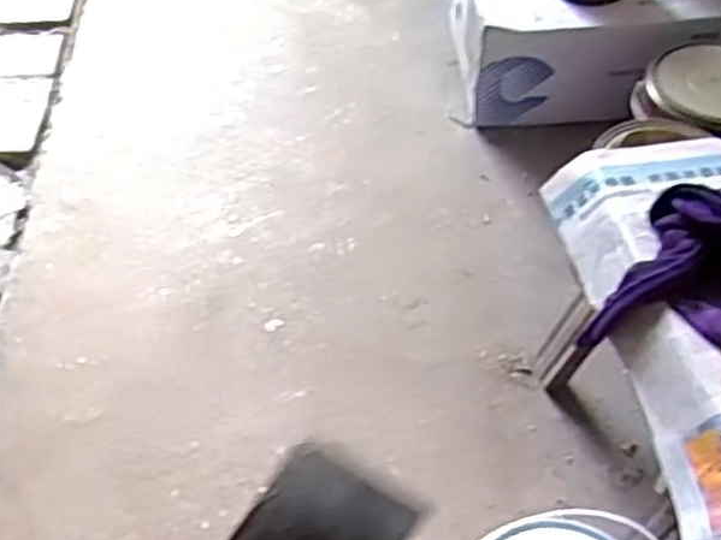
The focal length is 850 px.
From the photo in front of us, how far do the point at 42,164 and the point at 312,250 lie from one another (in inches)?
16.52

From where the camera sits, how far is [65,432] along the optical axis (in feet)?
2.918

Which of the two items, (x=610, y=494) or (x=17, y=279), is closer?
(x=610, y=494)

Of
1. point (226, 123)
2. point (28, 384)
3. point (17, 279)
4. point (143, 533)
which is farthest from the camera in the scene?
point (226, 123)

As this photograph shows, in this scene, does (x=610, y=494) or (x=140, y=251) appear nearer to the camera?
(x=610, y=494)

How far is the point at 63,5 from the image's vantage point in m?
1.419

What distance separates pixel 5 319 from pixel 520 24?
725 millimetres

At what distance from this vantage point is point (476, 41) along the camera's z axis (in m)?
1.124

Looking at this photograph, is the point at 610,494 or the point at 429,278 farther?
the point at 429,278

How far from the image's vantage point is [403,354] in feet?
3.139

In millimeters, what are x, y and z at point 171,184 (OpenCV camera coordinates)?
(-254, -114, 1138)

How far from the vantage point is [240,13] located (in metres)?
1.412

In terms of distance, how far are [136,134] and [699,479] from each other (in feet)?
2.913

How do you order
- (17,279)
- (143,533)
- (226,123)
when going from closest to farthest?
1. (143,533)
2. (17,279)
3. (226,123)

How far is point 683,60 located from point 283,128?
534 mm

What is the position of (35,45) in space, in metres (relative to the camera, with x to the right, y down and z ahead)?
(-0.512, -0.354, 1.339)

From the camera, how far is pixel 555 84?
1.130 meters

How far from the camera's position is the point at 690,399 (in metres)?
0.644

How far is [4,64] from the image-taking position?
130.5 cm

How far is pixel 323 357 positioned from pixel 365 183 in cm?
28.4

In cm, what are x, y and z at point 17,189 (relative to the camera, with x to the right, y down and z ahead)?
(-46.7, -11.0, 115.4)

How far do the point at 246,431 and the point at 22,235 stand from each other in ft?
1.389

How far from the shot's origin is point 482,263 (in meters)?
1.038
